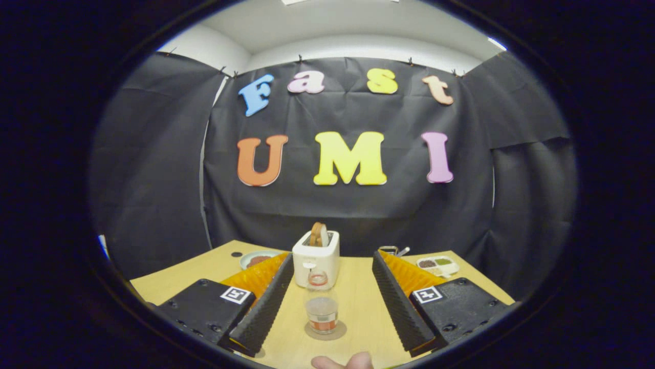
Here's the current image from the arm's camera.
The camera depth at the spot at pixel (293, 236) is 76.0 cm.
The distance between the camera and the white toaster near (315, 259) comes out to 39.6 cm.
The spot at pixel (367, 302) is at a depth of 35.0 cm.
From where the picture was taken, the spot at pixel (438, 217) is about 67.5 cm away.
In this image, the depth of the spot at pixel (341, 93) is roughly 79.2 cm.
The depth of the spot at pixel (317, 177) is 76.7 cm.
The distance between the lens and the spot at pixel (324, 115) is 79.5 cm.
